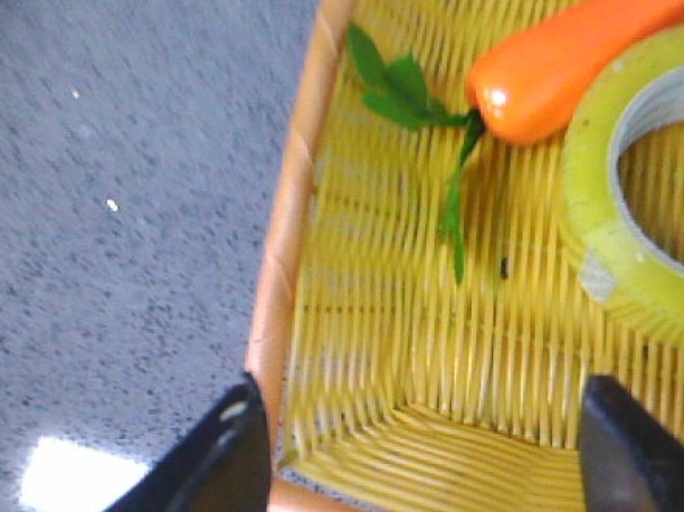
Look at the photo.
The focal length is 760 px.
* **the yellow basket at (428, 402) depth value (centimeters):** 28.6
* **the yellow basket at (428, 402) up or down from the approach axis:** down
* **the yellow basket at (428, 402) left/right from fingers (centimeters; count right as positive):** +0.6
